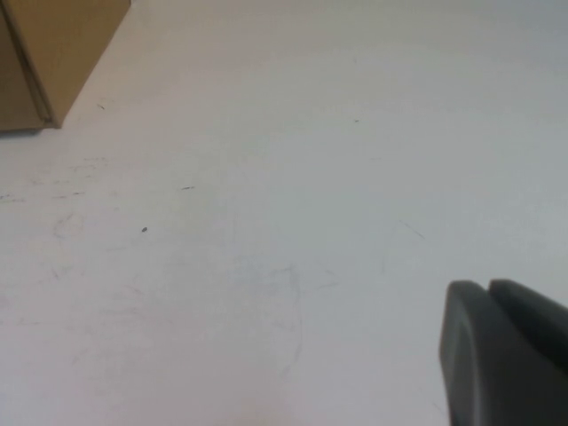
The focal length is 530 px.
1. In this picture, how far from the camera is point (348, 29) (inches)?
22.6 in from the camera.
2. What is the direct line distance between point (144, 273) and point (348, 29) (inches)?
I'd say 15.0 in.
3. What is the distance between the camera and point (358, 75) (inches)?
19.3 in.
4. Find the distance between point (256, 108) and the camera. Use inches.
I'd estimate 18.1 in.
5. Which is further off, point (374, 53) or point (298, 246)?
Point (374, 53), it's more distant.
